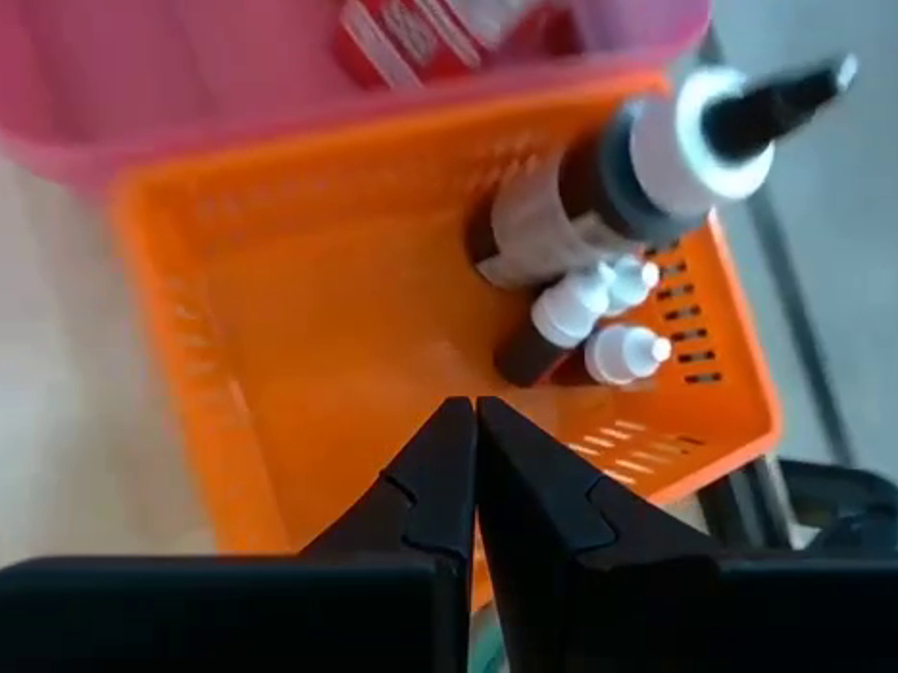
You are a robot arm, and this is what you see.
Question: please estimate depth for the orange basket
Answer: It's 19 centimeters away.

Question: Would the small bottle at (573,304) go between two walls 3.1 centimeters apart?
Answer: Yes.

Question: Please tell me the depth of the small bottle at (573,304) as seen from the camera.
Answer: 18 centimeters from the camera.

